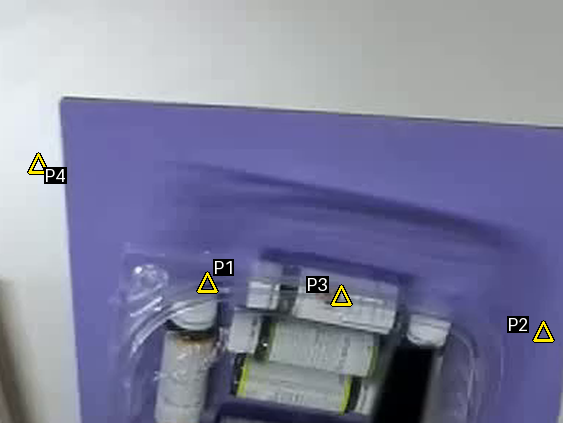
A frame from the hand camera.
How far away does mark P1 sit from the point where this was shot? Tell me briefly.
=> That's 22 inches.
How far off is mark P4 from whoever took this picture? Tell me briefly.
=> It's 21 inches away.
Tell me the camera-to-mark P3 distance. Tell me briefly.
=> Approximately 21 inches.
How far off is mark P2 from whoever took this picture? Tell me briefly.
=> 22 inches or so.
